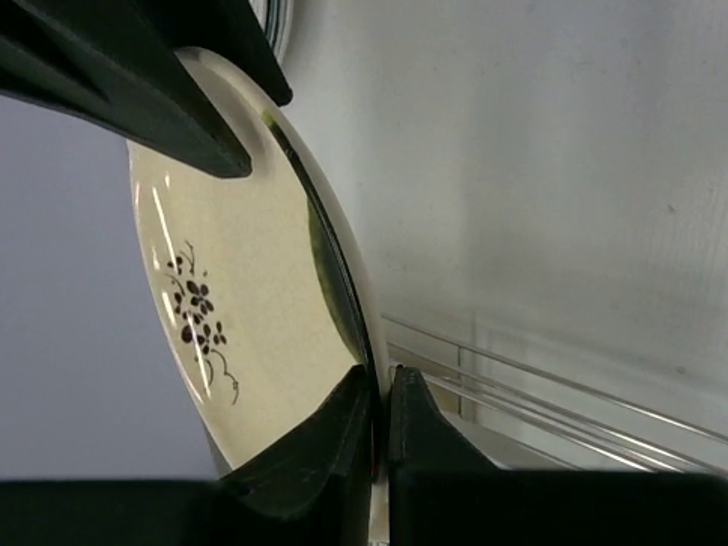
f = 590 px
Let me know the depth of the surface at column 599, row 435. Roughly is fine. Answer in a sentence.
The camera sees the surface at column 599, row 435 at a depth of 334 millimetres.
What depth would a depth sensor at the camera report for the surface at column 402, row 271? Roughly is fine. Answer in a sentence.
The z-distance from the camera to the surface at column 402, row 271 is 404 millimetres.
Can you tell how far the surface at column 435, row 313 is from the camera? Roughly is fine. Answer in a sentence.
From where the picture was taken, the surface at column 435, row 313 is about 396 millimetres away.
Is the surface at column 506, row 372 more distant from the camera than 800 millimetres? Yes or no?
no
For this image, determine the depth of the surface at column 340, row 139. Roughly is fine. Answer in a sentence.
In camera coordinates, the surface at column 340, row 139 has a depth of 400 millimetres.
